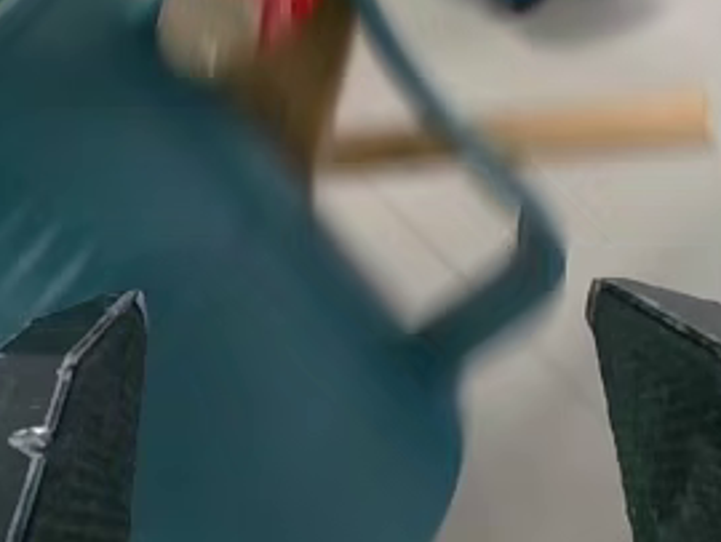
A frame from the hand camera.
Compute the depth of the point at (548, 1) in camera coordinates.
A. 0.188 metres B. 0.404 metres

B.

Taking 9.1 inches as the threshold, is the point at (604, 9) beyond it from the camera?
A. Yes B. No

A.

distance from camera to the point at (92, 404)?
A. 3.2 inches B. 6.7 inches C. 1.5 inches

A.

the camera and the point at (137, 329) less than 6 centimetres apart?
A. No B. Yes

A.

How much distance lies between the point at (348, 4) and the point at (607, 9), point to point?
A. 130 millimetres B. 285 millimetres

B.

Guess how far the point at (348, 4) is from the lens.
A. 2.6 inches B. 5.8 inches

B.

